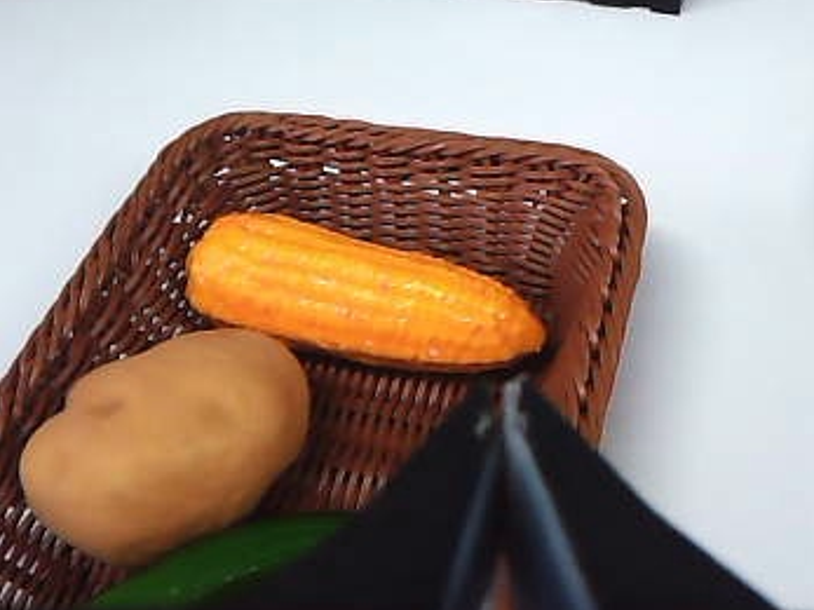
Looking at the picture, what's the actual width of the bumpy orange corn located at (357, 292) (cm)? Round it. ~4 centimetres
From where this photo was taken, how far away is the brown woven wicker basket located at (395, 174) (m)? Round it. ~0.42 metres
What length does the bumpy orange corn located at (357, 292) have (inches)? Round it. ~5 inches
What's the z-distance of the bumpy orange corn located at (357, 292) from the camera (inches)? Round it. ~15 inches
